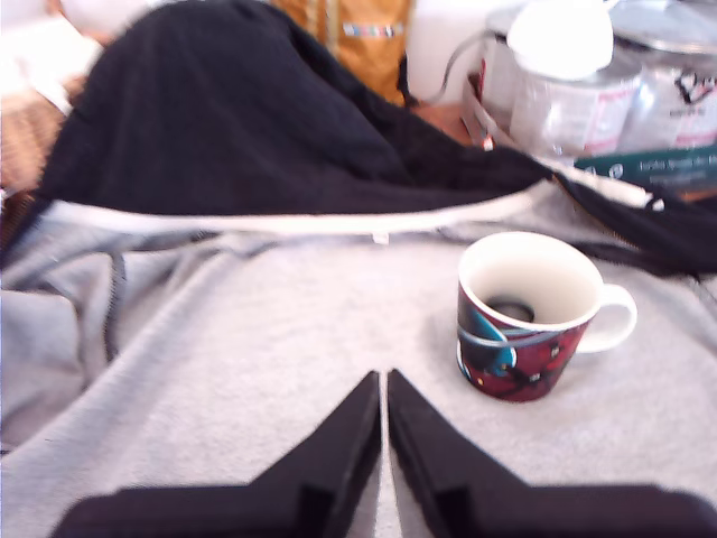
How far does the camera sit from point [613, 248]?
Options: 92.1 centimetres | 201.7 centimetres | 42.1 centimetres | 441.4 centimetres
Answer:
42.1 centimetres
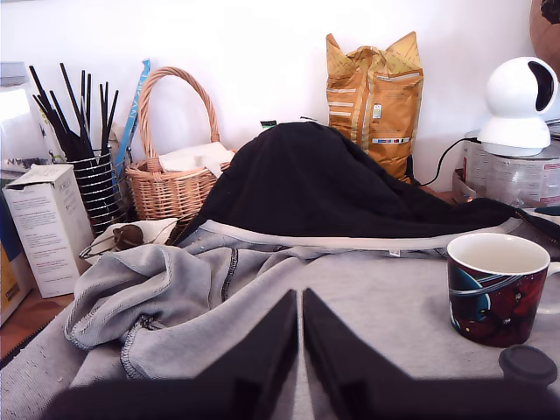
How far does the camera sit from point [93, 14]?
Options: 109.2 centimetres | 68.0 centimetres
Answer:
68.0 centimetres
